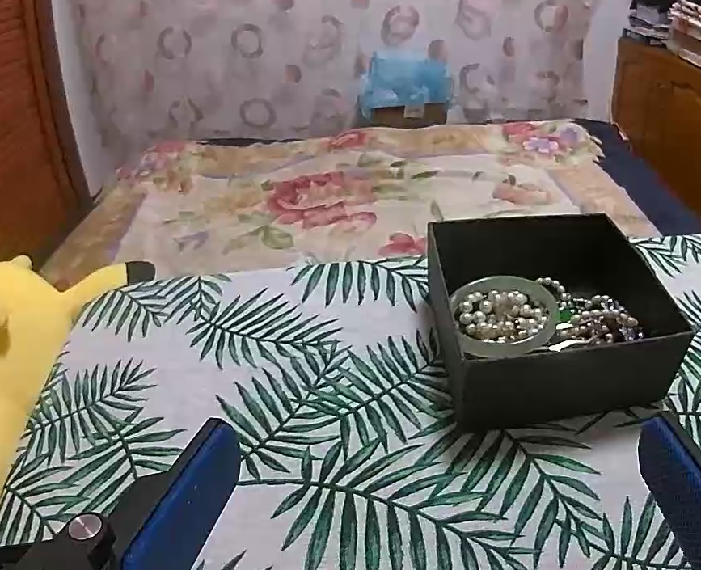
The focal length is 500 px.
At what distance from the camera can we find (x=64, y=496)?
237 mm

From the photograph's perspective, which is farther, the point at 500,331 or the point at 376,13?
the point at 376,13

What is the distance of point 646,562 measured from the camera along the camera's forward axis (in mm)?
174

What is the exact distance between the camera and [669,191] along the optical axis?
1.054 metres

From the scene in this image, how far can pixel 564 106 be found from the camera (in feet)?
6.481

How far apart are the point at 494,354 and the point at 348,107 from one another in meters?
1.953

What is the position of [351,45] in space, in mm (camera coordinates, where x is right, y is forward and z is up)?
(-27, 1898, 986)

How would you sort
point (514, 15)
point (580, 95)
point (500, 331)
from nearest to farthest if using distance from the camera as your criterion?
point (500, 331) < point (514, 15) < point (580, 95)

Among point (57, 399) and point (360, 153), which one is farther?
point (360, 153)

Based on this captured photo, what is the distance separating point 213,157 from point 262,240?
1.641ft

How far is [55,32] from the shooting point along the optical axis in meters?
1.743

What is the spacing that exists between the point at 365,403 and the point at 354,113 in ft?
6.404

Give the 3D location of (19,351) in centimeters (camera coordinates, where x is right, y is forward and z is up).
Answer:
(-42.2, 52.1, -8.1)

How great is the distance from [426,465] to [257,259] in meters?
0.750

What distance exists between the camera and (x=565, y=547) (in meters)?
0.191

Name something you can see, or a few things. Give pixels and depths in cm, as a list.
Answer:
- leaf-print cloth [361,523]: 21.8 cm

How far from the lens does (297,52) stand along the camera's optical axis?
74.84 inches

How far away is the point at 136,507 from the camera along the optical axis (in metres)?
0.079
